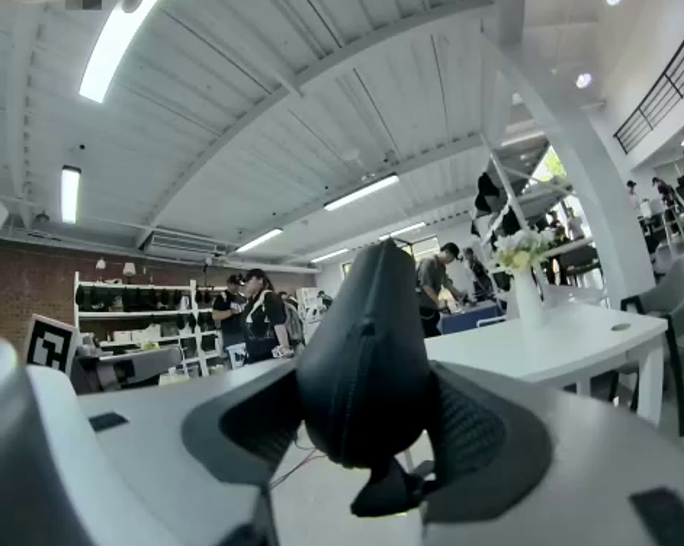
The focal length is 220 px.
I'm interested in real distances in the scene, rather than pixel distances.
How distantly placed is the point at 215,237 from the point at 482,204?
4938mm

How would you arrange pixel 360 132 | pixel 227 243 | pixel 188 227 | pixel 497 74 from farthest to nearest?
pixel 227 243
pixel 188 227
pixel 360 132
pixel 497 74

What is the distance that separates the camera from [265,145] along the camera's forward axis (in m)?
2.327

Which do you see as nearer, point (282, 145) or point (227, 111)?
point (227, 111)

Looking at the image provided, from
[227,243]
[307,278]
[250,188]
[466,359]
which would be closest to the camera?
[466,359]

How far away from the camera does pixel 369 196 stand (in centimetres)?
409.8

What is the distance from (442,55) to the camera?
135.7cm

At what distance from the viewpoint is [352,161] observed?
2.933 meters

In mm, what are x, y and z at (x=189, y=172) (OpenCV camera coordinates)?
(-1895, -1178, 2253)

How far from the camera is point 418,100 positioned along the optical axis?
6.345 feet

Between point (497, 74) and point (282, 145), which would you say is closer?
point (497, 74)

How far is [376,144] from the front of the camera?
2.637m

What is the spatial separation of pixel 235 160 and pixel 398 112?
2093 mm

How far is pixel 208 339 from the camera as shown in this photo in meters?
3.907

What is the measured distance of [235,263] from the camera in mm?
5143

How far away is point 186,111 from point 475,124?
11.621 ft

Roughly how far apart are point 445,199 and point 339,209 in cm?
252.8

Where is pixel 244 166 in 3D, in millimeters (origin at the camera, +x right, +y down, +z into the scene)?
(-1317, -1380, 2598)

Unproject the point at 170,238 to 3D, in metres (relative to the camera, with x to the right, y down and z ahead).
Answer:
(-3.461, -0.608, 3.832)

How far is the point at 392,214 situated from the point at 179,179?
438.5cm

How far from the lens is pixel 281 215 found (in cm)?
417.6

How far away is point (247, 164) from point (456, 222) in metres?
5.088

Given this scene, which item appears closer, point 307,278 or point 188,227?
point 188,227
